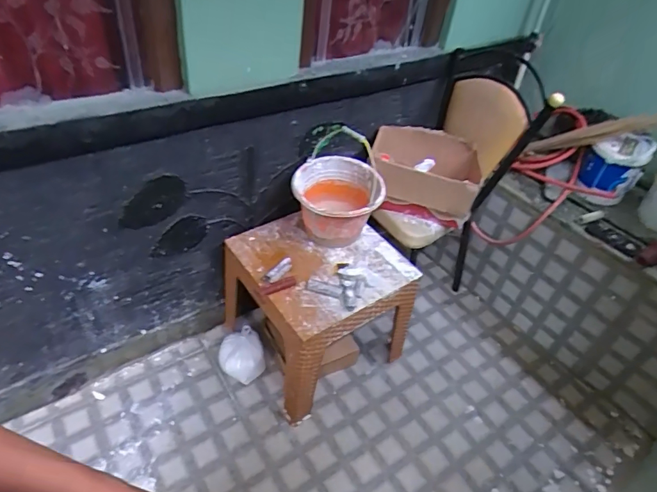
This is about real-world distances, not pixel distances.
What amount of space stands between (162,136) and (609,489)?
1.62m

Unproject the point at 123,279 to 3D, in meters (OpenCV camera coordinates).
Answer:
(-0.598, 0.099, 1.313)

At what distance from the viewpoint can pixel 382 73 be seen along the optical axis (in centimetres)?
126.7

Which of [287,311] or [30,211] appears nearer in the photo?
[30,211]

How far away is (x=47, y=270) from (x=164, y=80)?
56.3 cm

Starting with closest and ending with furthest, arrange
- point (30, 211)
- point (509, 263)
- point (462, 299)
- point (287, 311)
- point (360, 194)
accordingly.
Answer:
point (30, 211) < point (287, 311) < point (360, 194) < point (509, 263) < point (462, 299)

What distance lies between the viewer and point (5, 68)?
909 millimetres

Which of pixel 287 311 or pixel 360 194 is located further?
pixel 360 194

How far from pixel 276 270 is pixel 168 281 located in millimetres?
378

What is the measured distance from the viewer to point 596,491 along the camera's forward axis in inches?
53.53

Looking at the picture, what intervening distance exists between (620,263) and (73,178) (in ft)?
4.92

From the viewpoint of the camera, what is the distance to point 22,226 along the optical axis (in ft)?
3.42

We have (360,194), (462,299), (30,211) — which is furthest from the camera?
(462,299)

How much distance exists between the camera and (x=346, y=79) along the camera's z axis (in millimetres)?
1239

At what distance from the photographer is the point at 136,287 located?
1364mm

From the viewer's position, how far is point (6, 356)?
125.4 cm

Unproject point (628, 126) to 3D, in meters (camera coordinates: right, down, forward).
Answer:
(0.909, -0.361, 1.363)

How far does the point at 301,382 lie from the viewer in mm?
1330

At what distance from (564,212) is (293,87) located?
0.97 meters

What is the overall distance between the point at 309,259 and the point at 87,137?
0.69m

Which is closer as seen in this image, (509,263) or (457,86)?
(457,86)

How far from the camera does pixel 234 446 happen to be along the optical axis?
4.585 ft

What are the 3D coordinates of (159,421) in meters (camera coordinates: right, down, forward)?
(-0.540, 0.560, 1.437)
